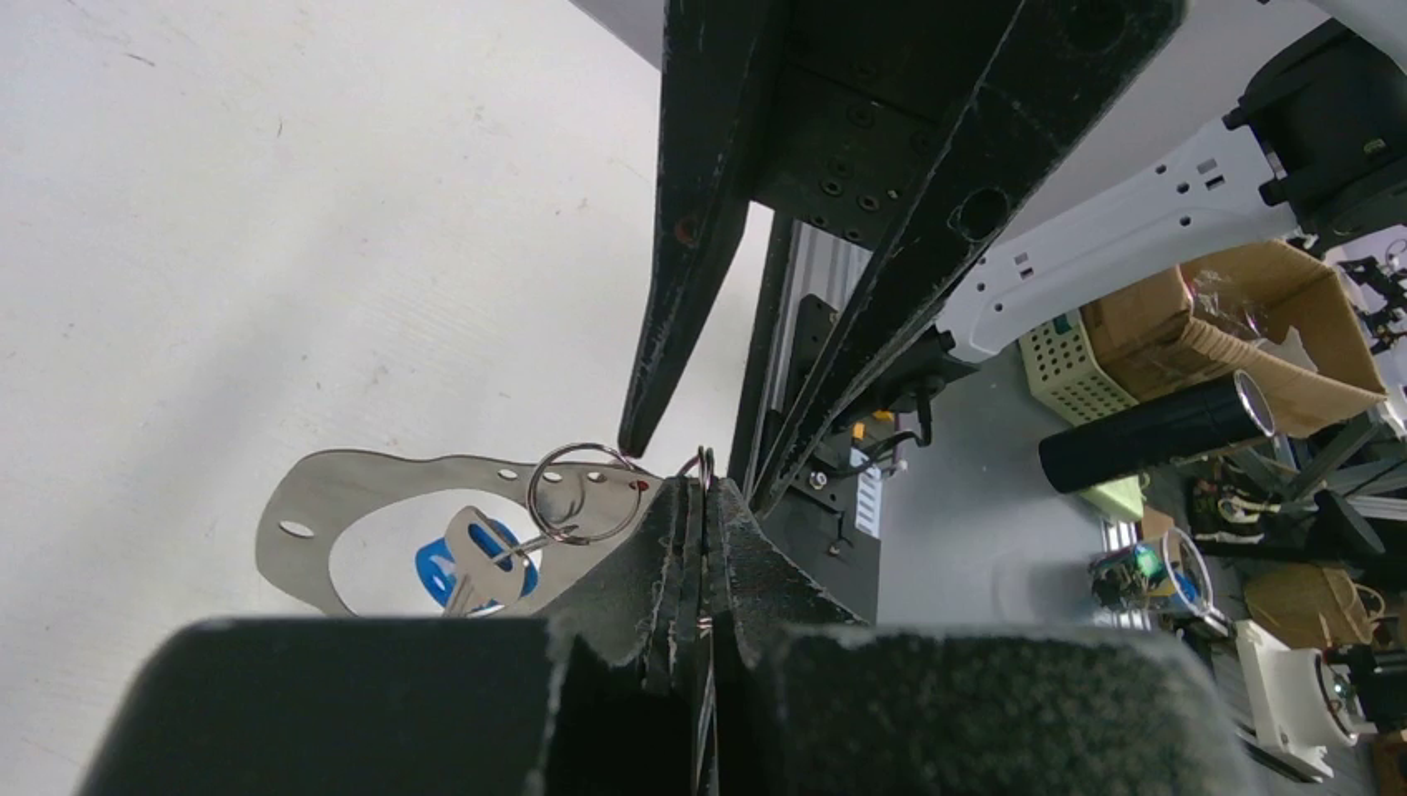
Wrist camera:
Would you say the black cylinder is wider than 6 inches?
no

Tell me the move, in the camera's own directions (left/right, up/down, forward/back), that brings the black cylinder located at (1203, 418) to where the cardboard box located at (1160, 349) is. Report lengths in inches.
0.7 inches to the left, 2.8 inches up, 1.6 inches forward

